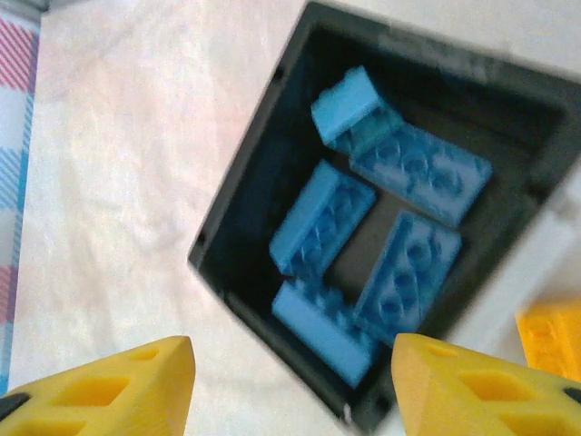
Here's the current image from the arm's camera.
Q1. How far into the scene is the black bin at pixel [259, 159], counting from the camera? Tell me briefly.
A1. I'd estimate 17.3 centimetres.

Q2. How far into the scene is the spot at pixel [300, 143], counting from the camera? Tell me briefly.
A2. I'd estimate 18.9 centimetres.

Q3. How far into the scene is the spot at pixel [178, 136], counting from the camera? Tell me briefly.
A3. I'd estimate 31.5 centimetres.

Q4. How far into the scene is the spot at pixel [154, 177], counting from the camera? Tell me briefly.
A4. I'd estimate 33.2 centimetres.

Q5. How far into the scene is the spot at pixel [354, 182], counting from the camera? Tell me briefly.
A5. I'd estimate 19.8 centimetres.

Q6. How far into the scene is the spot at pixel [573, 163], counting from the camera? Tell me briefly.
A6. I'd estimate 10.3 centimetres.

